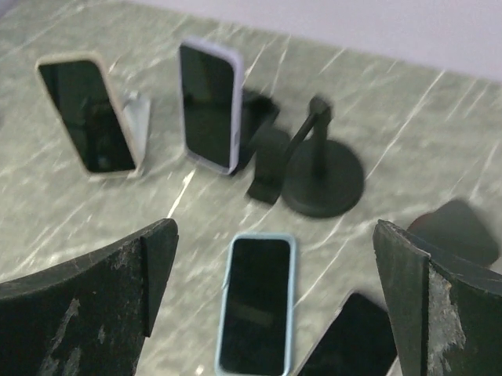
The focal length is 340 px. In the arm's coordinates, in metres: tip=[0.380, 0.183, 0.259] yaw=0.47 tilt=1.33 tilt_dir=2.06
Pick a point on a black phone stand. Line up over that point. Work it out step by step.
Black phone stand: at (307, 170)
Going straight down, the gripper lands at: (299, 304)
Gap right in the picture ≈ 0.014 m
Gap up in the picture ≈ 0.156 m
Picture right, in the arm's axes = (cos(yaw), sin(yaw)) = (cos(0.47), sin(0.47)) = (0.892, 0.453)
Picture up, in the arm's axes = (-sin(yaw), cos(yaw)) = (-0.453, 0.892)
Move = gap right × picture right + gap up × picture up = 0.014 × (0.892, 0.453) + 0.156 × (-0.453, 0.892) = (-0.058, 0.145) m
Target = tip + move = (0.380, 0.183) + (-0.058, 0.145) = (0.322, 0.328) m
Length of the move = √((-0.058)² + 0.145²) = 0.156 m
Lined up before moving (within 0.02 m)? 0.156 ≥ 0.02, so no
